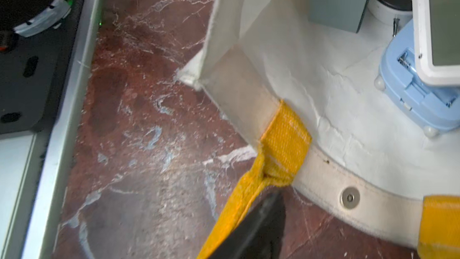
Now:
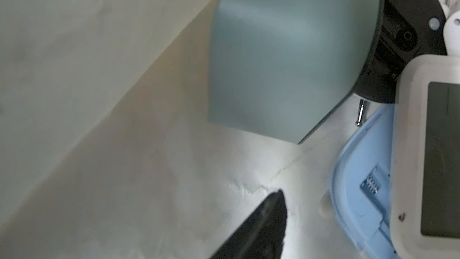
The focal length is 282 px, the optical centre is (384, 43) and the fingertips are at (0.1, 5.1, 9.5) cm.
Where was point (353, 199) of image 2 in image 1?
[394, 66]
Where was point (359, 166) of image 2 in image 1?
[396, 49]
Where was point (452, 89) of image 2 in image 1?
out of view
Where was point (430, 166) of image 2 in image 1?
[435, 28]
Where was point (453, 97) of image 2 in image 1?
out of view
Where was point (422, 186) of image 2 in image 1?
[431, 39]
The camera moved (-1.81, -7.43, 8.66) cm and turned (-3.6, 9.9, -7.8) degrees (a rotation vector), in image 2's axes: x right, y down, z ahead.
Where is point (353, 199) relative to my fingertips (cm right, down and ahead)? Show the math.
In image 1: (394, 66)
Lens distortion: small
With the camera's turn undone = (394, 66) rotated by (3.6, -9.9, 7.8) degrees = (343, 46)
Disparity in y = 46 - 199 = -153 px
Pixels from centre = 46 - 43 = 3 px
Depth = (focal length * move down - pixels from centre * move ahead) / disparity = (282 * (-7.43) - 3 * 8.66) / (-153) = (-2095.26 - 25.98) / (-153) = -2121.24 / (-153) = 13.9 cm
Right of the camera: about -1.5 cm
Down from the camera: about 7.2 cm
From the fingertips = (right, down, depth) - fingertips = (-1.5, 7.2, 13.9) - (0.1, 5.1, 9.5) = (-1.6, 2.1, 4.4) cm
Between the fingers? no
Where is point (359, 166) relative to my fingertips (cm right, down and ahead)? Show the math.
In image 1: (396, 49)
Lens distortion: small
With the camera's turn undone = (396, 49) rotated by (3.6, -9.9, 7.8) degrees = (347, 30)
Disparity in y = 30 - 166 = -136 px
Pixels from centre = 30 - 43 = -13 px
Depth = (focal length * move down - pixels from centre * move ahead) / disparity = (282 * (-7.43) - (-13) * 8.66) / (-136) = (-2095.26 - (-112.58)) / (-136) = -1982.68 / (-136) = 14.6 cm
Right of the camera: about -1.3 cm
Down from the camera: about 5.9 cm
From the fingertips = (right, down, depth) - fingertips = (-1.3, 5.9, 14.6) - (0.1, 5.1, 9.5) = (-1.4, 0.8, 5.1) cm
Between the fingers? no
